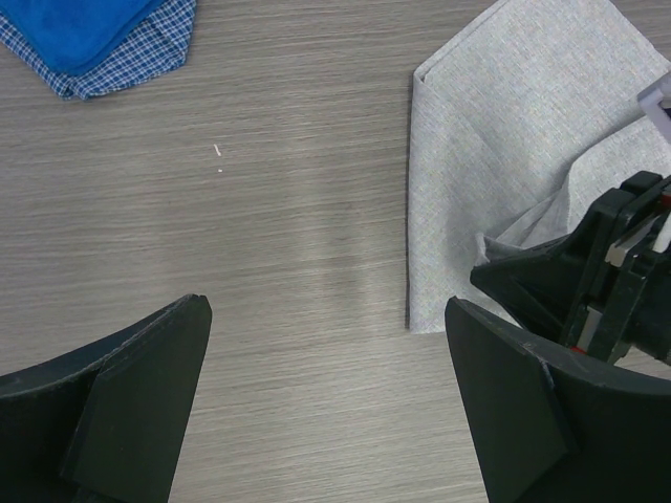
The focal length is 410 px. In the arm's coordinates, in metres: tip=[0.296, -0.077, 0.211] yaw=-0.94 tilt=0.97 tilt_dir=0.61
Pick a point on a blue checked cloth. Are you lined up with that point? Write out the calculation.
Blue checked cloth: pixel (152, 51)
Where the gripper would land if lowered straight down: (319, 296)
Offset right in the picture: about -0.140 m
Offset up in the picture: about 0.201 m
Picture right, in the arm's axes = (cos(yaw), sin(yaw)) = (cos(-0.94), sin(-0.94)) = (0.590, -0.808)
Picture up, in the arm's axes = (-sin(yaw), cos(yaw)) = (0.808, 0.590)
Move = offset right * picture right + offset up * picture up = -0.140 * (0.590, -0.808) + 0.201 * (0.808, 0.590) = (0.080, 0.232) m
Goal = tip + move = (0.296, -0.077) + (0.080, 0.232) = (0.376, 0.155) m
Distance to move = sqrt(0.080^2 + 0.232^2) = 0.245 m
Lined up (within 0.02 m)? 0.245 >= 0.02, so no
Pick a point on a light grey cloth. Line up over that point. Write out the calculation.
Light grey cloth: pixel (539, 81)
Where the gripper would land if lowered straight down: (319, 296)
Offset right in the picture: about 0.194 m
Offset up in the picture: about 0.190 m
Picture right, in the arm's axes = (cos(yaw), sin(yaw)) = (cos(-0.94), sin(-0.94)) = (0.590, -0.808)
Picture up, in the arm's axes = (-sin(yaw), cos(yaw)) = (0.808, 0.590)
Move = offset right * picture right + offset up * picture up = 0.194 * (0.590, -0.808) + 0.190 * (0.808, 0.590) = (0.268, -0.045) m
Goal = tip + move = (0.296, -0.077) + (0.268, -0.045) = (0.564, -0.122) m
Distance to move = sqrt(0.268^2 + (-0.045)^2) = 0.272 m
Lined up already (within 0.02 m)? 0.272 >= 0.02, so no
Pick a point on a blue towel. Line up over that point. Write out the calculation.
Blue towel: pixel (73, 34)
Where the gripper would land if lowered straight down: (319, 296)
Offset right in the picture: about -0.191 m
Offset up in the picture: about 0.201 m
Picture right, in the arm's axes = (cos(yaw), sin(yaw)) = (cos(-0.94), sin(-0.94)) = (0.590, -0.808)
Picture up, in the arm's axes = (-sin(yaw), cos(yaw)) = (0.808, 0.590)
Move = offset right * picture right + offset up * picture up = -0.191 * (0.590, -0.808) + 0.201 * (0.808, 0.590) = (0.050, 0.273) m
Goal = tip + move = (0.296, -0.077) + (0.050, 0.273) = (0.346, 0.196) m
Distance to move = sqrt(0.050^2 + 0.273^2) = 0.278 m
Lined up already (within 0.02 m)? 0.278 >= 0.02, so no
